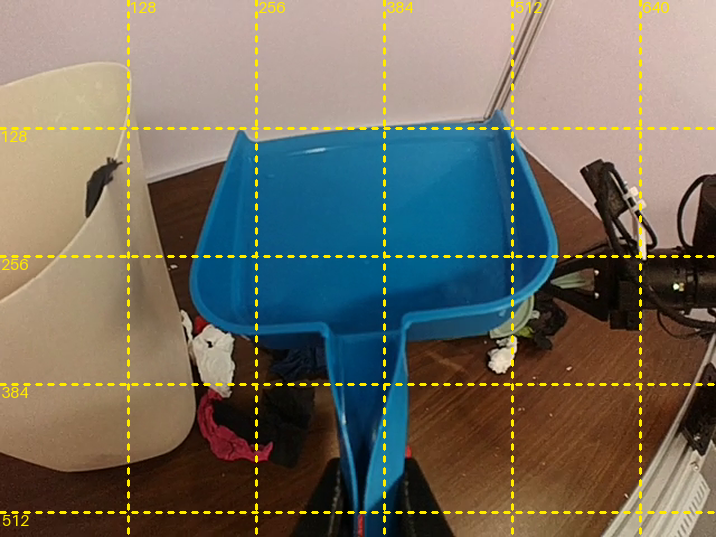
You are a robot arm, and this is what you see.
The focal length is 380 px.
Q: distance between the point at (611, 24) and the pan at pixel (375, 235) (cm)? The distance is about 78.3 centimeters.
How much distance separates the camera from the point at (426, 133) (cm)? It's about 15.5 centimeters away.
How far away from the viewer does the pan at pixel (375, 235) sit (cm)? 13.9 centimeters or so.
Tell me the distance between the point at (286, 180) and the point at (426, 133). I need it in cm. The distance is about 6.4 centimeters.
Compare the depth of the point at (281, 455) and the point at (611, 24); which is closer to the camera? The point at (281, 455) is closer.
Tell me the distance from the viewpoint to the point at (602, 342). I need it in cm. Around 46.5 centimeters.
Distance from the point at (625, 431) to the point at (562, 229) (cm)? About 36.3 centimeters, straight-line.
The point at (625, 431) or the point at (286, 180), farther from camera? The point at (625, 431) lies farther out.
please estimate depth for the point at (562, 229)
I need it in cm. Roughly 60.5 centimeters from the viewpoint.
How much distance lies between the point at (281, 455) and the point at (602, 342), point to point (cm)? Roughly 45.0 centimeters in a straight line.
